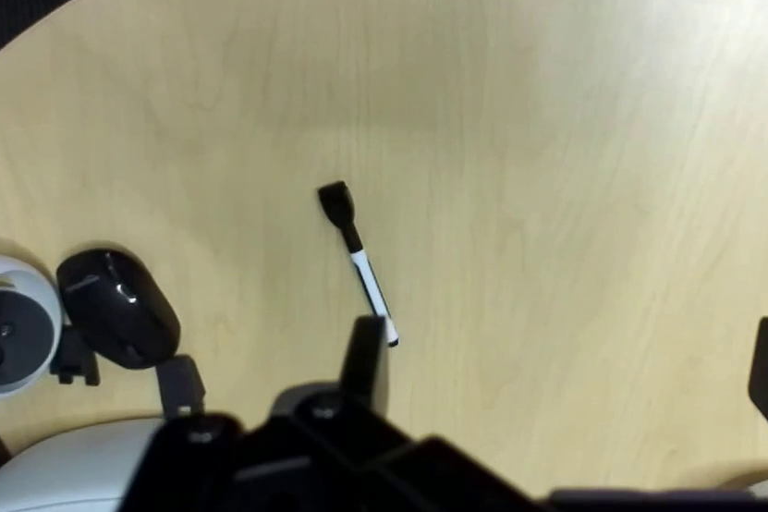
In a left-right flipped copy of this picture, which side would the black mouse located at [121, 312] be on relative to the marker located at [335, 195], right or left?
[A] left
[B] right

[B] right

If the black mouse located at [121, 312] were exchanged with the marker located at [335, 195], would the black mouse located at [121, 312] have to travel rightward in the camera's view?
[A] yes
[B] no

[A] yes

